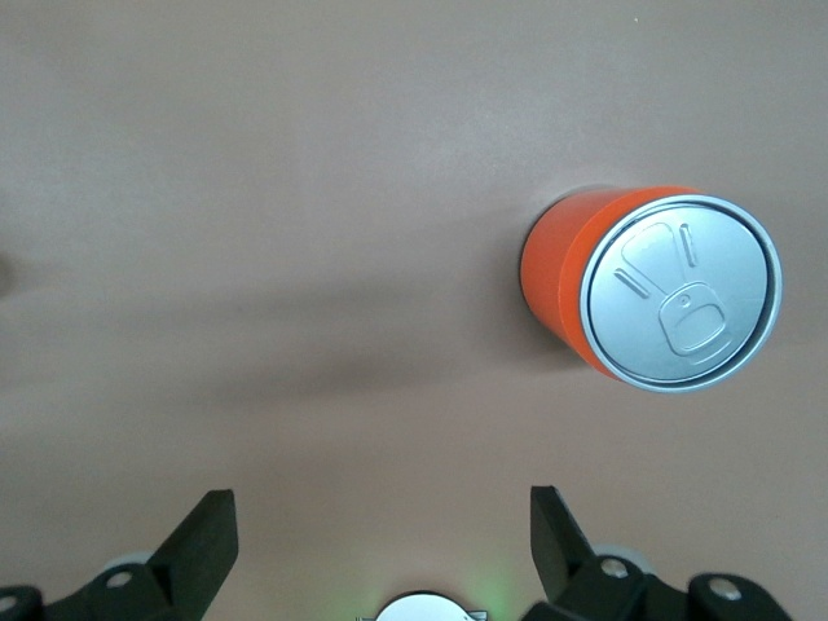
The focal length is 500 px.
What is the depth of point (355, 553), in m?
0.70
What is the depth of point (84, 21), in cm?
54.9
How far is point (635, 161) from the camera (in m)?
0.58
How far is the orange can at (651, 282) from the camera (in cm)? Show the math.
Real size ≈ 17.1 cm
Endpoints: (651, 188), (651, 390)
Size in pixels = 390 - 188 = 202 px
Distance from the camera = focal length × real size / size in pixels = 500 × 17.1 / 202 = 42.3 cm
